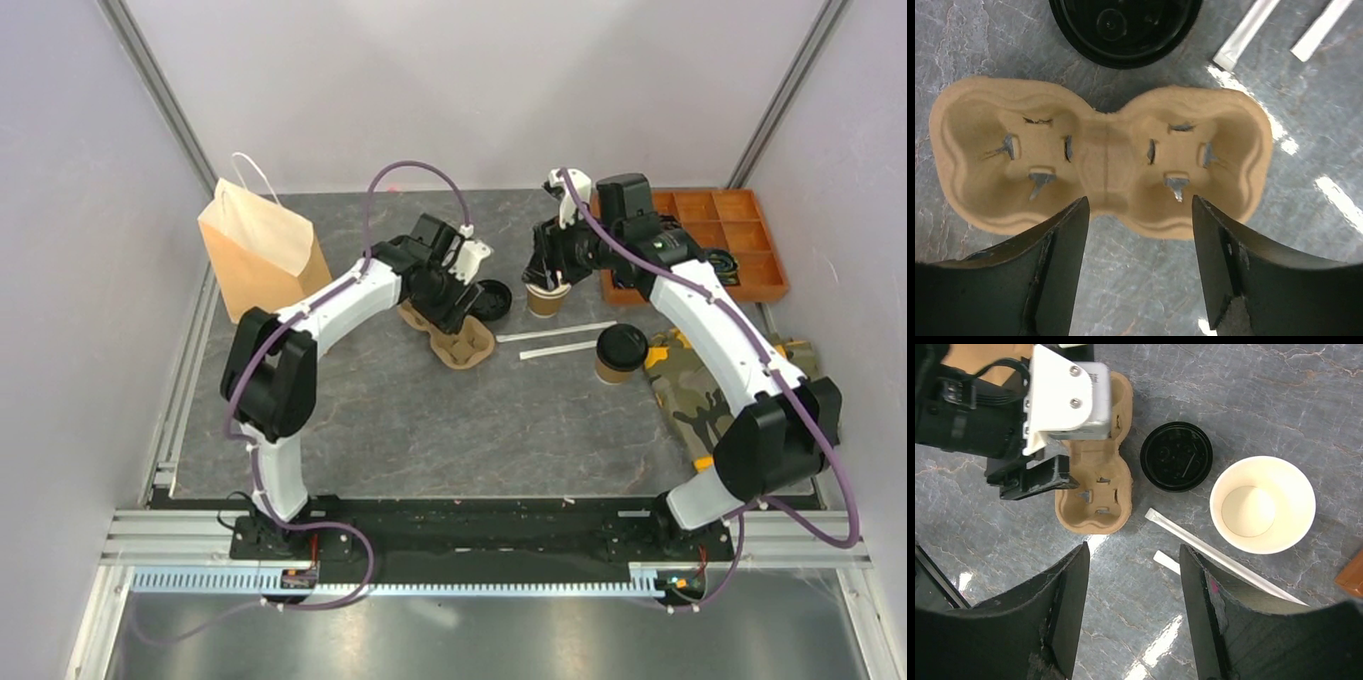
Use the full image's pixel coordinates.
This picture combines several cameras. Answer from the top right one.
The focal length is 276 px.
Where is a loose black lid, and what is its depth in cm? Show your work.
Location: (1125, 28)
Edge pixels: (1063, 34), (1187, 34)
Apparent span = 1187 − 1063 = 124 px
Real span ≈ 7.3 cm
Distance = focal length × real span / apparent span = 276 × 7.3 / 124 = 16.2 cm
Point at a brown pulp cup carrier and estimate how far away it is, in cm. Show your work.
Location: (1100, 161)
Edge pixels: (933, 152), (1267, 169)
Apparent span = √((1267 − 933)² + (169 − 152)²) = 334 px
Real span ≈ 21.3 cm
Distance = focal length × real span / apparent span = 276 × 21.3 / 334 = 17.6 cm
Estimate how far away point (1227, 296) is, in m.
0.090
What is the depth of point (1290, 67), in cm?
20.1
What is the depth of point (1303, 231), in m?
0.251
